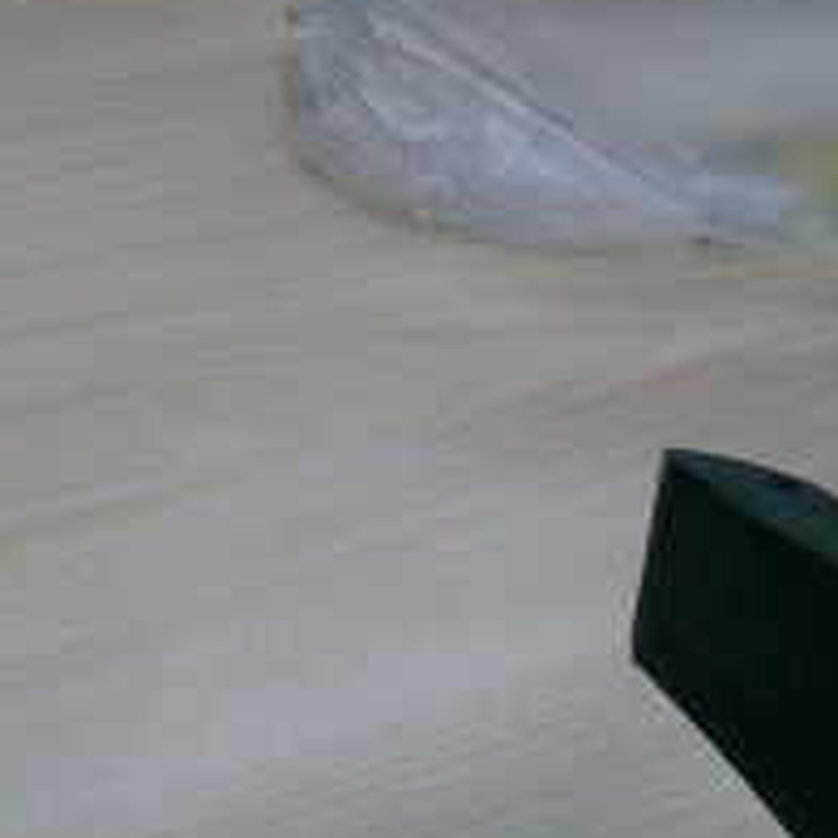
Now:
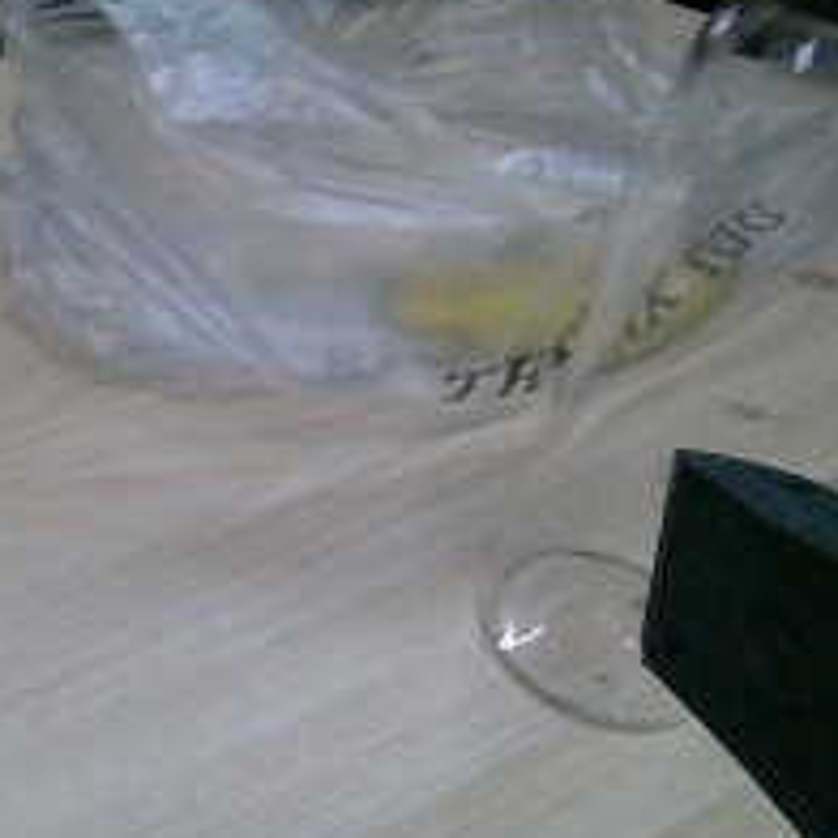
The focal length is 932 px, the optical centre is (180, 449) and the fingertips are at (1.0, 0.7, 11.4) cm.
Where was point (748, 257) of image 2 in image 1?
out of view
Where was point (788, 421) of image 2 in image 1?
out of view
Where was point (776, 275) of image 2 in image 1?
out of view
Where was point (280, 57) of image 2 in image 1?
out of view
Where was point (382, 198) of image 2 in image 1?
out of view
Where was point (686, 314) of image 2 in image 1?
out of view
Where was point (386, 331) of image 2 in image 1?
[803, 183]
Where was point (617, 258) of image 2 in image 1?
out of view
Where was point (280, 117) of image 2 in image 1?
out of view
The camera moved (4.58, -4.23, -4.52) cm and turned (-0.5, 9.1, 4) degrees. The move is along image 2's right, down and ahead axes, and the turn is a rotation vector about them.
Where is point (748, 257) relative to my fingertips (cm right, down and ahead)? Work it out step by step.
Same point in image 1: out of view, so can't triangulate
Estimated depth ≈ 14.3 cm
Right of the camera = (x - centre x) × depth / focal length = (748 - 180) × 14.3 / 932 = 8.7 cm
Down from the camera = (y - centre y) × depth / focal length = (257 - 449) × 14.3 / 932 = -2.9 cm
Offset = (right, down, depth) - fingertips = (8.7, -2.9, 14.3) - (1.0, 0.7, 11.4) = (7.7, -3.6, 2.9) cm
Would the fingertips close on that exact spot? no
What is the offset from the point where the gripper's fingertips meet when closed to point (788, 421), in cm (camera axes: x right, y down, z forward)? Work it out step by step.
Same point in image 1: out of view, so can't triangulate
Estimated depth ≈ 15.1 cm
Right of the camera ≈ 10.0 cm
Down from the camera ≈ -0.5 cm
Offset = (right, down, depth) - fingertips = (10.0, -0.5, 15.1) - (1.0, 0.7, 11.4) = (9.0, -1.2, 3.7) cm
Would the fingertips close on that exact spot? no
